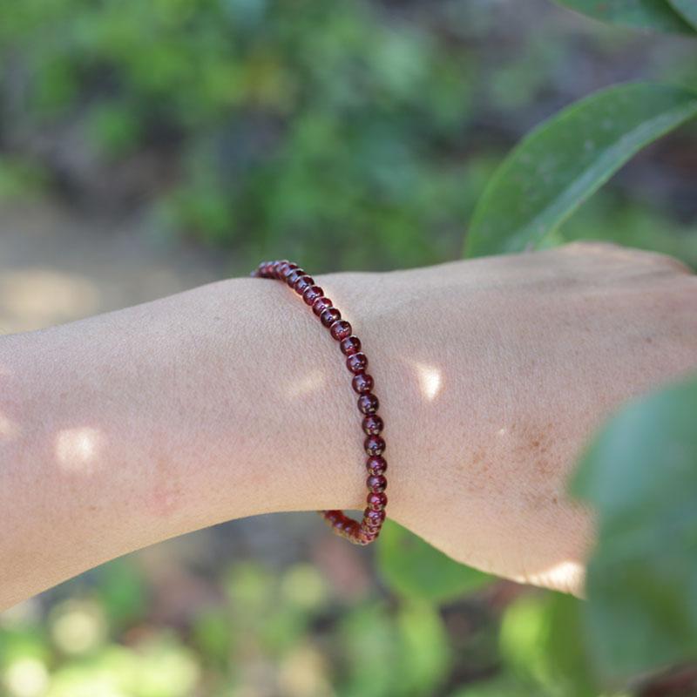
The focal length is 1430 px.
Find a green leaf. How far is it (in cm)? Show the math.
Location: (422, 568)
Edges: (378, 547), (477, 589)
Apparent size = sqrt((477 - 378)^2 + (589 - 547)^2) = 108 px
True size ≈ 2.6 cm
Distance from the camera = focal length * true size / apparent size = 1430 * 2.6 / 108 = 34.4 cm
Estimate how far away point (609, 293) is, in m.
0.322
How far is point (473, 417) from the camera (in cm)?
29.6
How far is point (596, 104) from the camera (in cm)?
32.8
